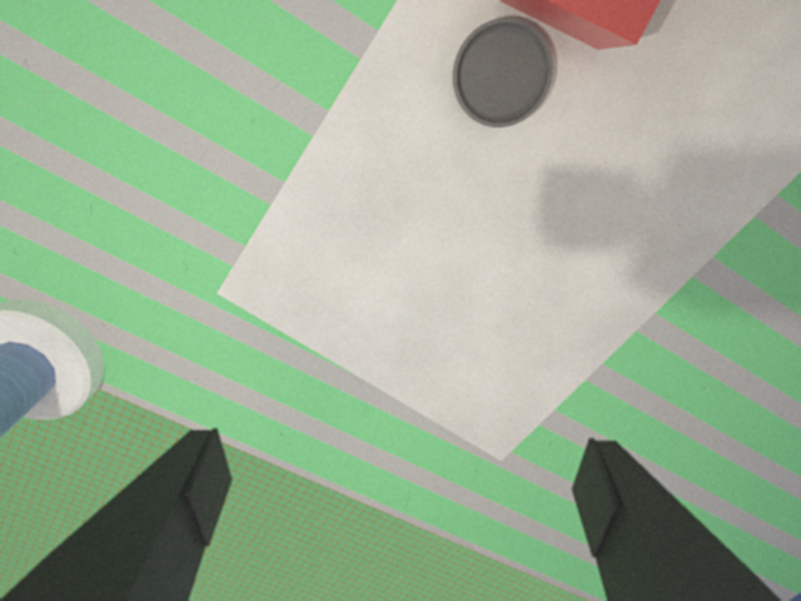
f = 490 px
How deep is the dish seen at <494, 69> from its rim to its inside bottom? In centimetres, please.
Roughly 0.7 centimeters.
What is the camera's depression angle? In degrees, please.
Roughly 65 deg.
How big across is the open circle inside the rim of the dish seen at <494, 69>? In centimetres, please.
Roughly 5.1 centimeters.
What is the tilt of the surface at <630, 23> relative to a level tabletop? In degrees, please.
Roughly 0 deg.
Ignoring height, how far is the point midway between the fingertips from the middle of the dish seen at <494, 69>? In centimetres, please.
Roughly 9.0 centimeters.
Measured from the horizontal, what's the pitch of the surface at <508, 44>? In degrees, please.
Roughly 0 deg.
